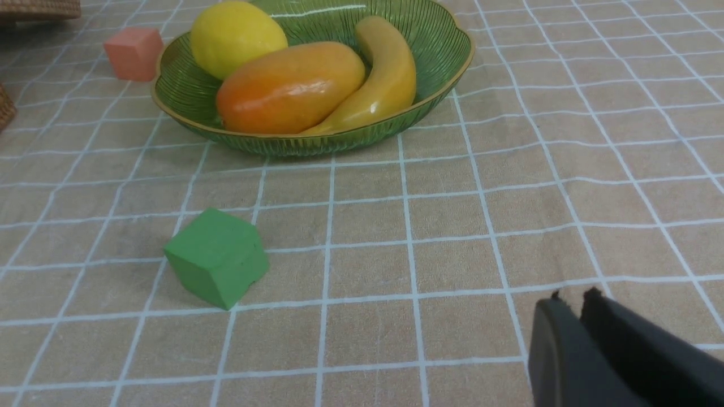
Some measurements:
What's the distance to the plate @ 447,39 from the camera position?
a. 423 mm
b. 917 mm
a
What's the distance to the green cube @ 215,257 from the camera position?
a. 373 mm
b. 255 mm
b
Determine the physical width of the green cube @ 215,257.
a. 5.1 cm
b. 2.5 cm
a
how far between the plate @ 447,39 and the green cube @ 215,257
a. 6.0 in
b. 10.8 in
b
